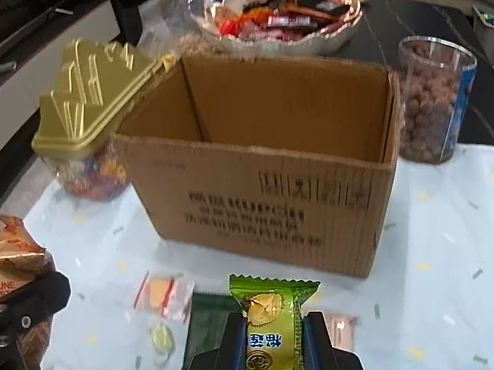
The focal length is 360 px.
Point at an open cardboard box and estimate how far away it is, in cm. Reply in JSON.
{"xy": [269, 199], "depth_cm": 27.8}
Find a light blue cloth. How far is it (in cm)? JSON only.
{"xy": [472, 292], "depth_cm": 31.6}
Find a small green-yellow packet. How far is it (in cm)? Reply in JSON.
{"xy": [272, 332], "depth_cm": 10.9}
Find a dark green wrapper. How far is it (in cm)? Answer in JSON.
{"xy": [209, 321], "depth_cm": 32.0}
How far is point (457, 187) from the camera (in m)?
0.397
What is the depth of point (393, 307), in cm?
31.8
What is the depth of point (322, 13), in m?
0.490
